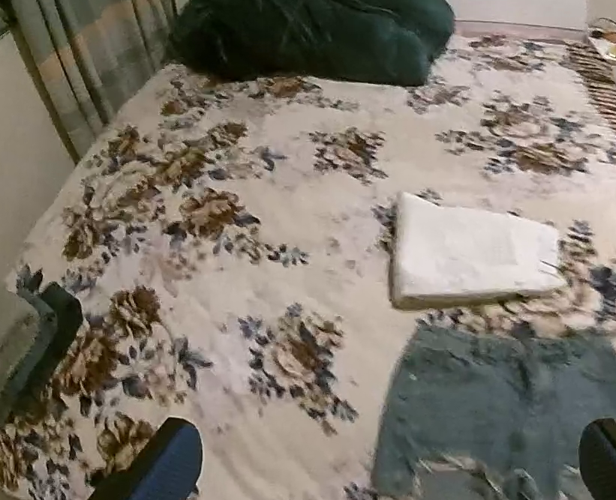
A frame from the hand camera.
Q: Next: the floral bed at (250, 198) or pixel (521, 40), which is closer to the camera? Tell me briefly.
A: The floral bed at (250, 198), it seems.
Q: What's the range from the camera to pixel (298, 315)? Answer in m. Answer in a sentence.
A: I'd say 0.85 m.
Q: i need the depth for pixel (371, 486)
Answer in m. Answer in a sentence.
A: Pixel (371, 486) sits about 0.63 m away.
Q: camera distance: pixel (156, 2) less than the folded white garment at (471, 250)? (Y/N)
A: N
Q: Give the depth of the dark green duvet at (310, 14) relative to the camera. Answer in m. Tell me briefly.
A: Around 1.37 m.
